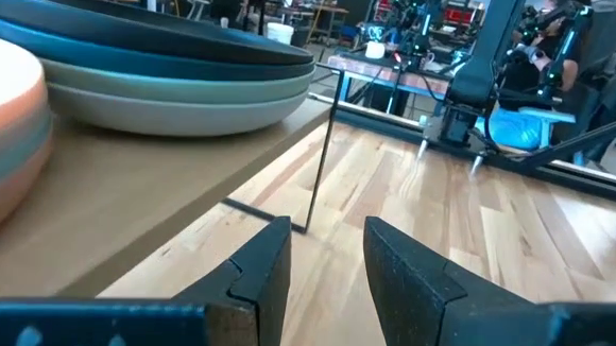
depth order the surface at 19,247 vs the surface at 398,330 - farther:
the surface at 19,247
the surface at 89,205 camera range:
5.0 inches
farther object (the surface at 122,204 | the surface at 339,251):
the surface at 339,251
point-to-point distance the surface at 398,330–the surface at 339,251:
11.4 inches
